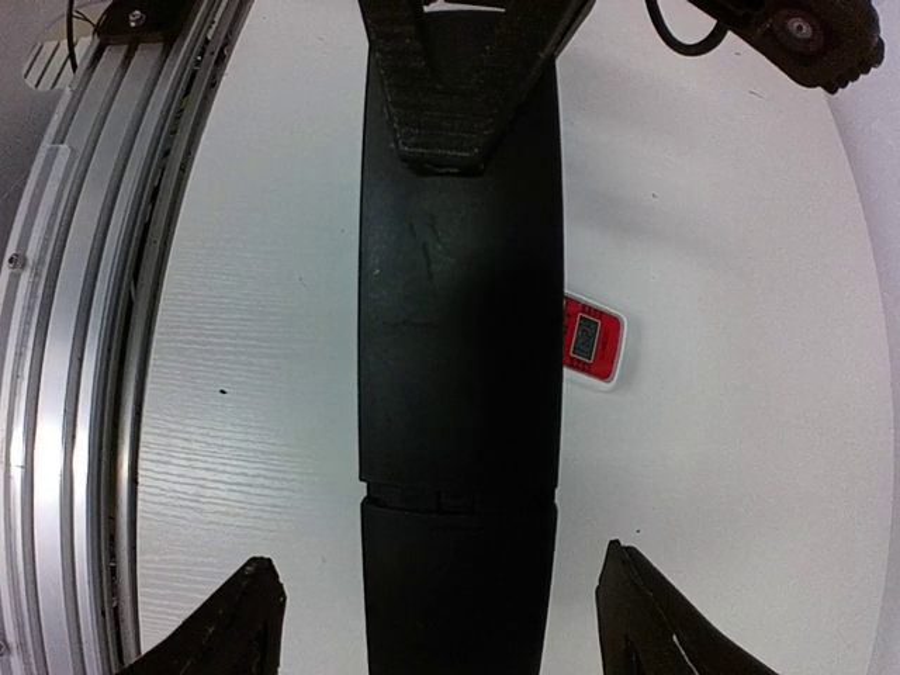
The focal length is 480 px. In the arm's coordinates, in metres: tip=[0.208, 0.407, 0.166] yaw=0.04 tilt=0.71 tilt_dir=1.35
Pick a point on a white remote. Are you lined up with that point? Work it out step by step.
White remote: at (591, 342)
Spot straight below the gripper: (436, 584)
Offset right in the image ~ 0.130 m
Offset up in the image ~ 0.089 m
Image right, in the arm's axes = (cos(yaw), sin(yaw)) = (cos(0.04), sin(0.04)) = (0.999, 0.040)
Image up, in the arm's axes = (-sin(yaw), cos(yaw)) = (-0.040, 0.999)
Move = offset right * image right + offset up * image up = 0.130 * (0.999, 0.040) + 0.089 * (-0.040, 0.999) = (0.126, 0.094) m
New position = tip + move = (0.208, 0.407) + (0.126, 0.094) = (0.334, 0.501) m
Distance to move = sqrt(0.126**2 + 0.094**2) = 0.157 m
Lined up (within 0.02 m)? 0.157 >= 0.02, so no
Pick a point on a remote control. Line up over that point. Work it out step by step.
Remote control: at (457, 353)
Spot straight below the gripper: (436, 584)
Offset right in the image ~ -0.001 m
Offset up in the image ~ 0.046 m
Image right, in the arm's axes = (cos(yaw), sin(yaw)) = (cos(0.04), sin(0.04)) = (0.999, 0.040)
Image up, in the arm's axes = (-sin(yaw), cos(yaw)) = (-0.040, 0.999)
Move = offset right * image right + offset up * image up = -0.001 * (0.999, 0.040) + 0.046 * (-0.040, 0.999) = (-0.003, 0.046) m
New position = tip + move = (0.208, 0.407) + (-0.003, 0.046) = (0.205, 0.453) m
Distance to move = sqrt((-0.003)**2 + 0.046**2) = 0.046 m
Lined up before the move (within 0.02 m)? 0.046 >= 0.02, so no
